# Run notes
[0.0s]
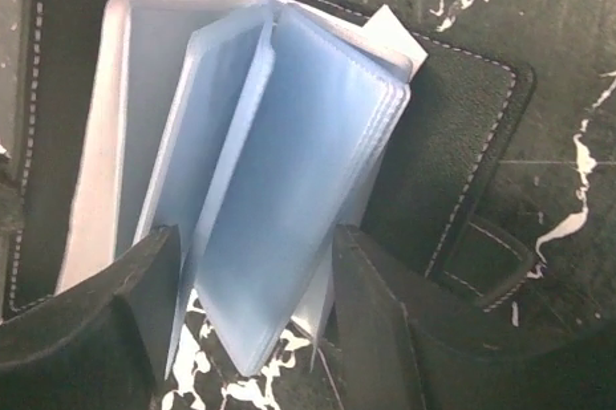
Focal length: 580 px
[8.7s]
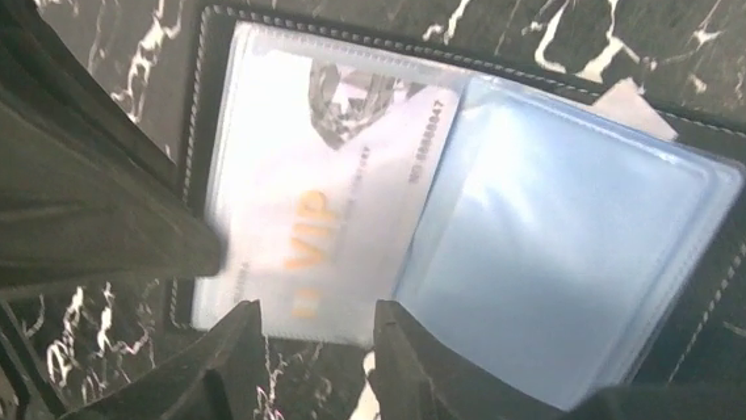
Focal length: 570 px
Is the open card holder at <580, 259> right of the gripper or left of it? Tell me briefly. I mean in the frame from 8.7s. Right for the open card holder at <580, 259>.
